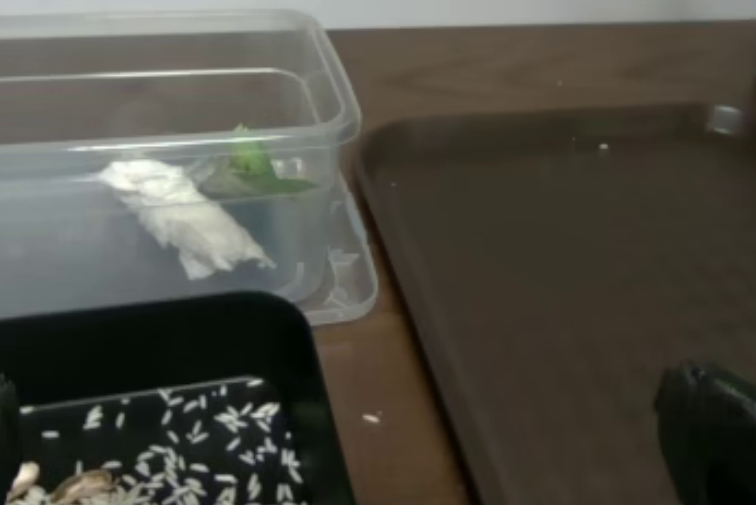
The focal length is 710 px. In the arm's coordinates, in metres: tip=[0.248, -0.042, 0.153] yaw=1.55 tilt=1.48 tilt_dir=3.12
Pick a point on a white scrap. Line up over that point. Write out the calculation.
White scrap: pixel (186, 221)
Spot straight below the gripper: below the picture
Offset right in the picture ≈ -0.056 m
Offset up in the picture ≈ 0.172 m
Picture right, in the arm's axes = (cos(yaw), sin(yaw)) = (cos(1.55), sin(1.55)) = (0.021, 1.000)
Picture up, in the arm's axes = (-sin(yaw), cos(yaw)) = (-1.000, 0.021)
Move = offset right × picture right + offset up × picture up = -0.056 × (0.021, 1.000) + 0.172 × (-1.000, 0.021) = (-0.173, -0.052) m
Target = tip + move = (0.248, -0.042) + (-0.173, -0.052) = (0.075, -0.094) m
Distance to move = √((-0.173)² + (-0.052)²) = 0.181 m
Lined up before moving (within 0.02 m)? 0.181 ≥ 0.02, so no
